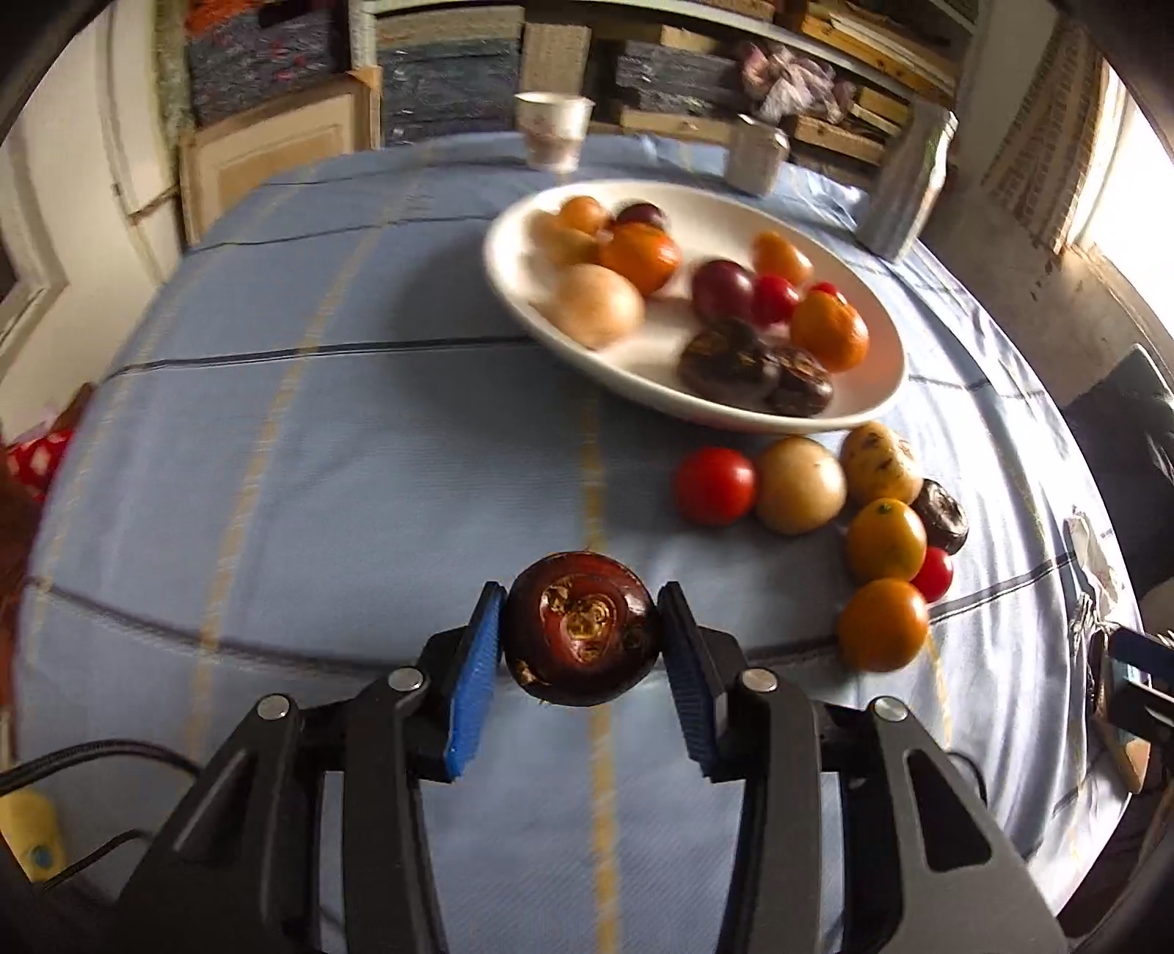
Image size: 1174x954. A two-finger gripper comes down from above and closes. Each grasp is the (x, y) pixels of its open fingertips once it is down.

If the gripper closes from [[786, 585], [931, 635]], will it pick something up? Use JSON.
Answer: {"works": true}

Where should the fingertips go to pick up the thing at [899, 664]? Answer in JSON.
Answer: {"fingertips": [[842, 572], [886, 702]]}

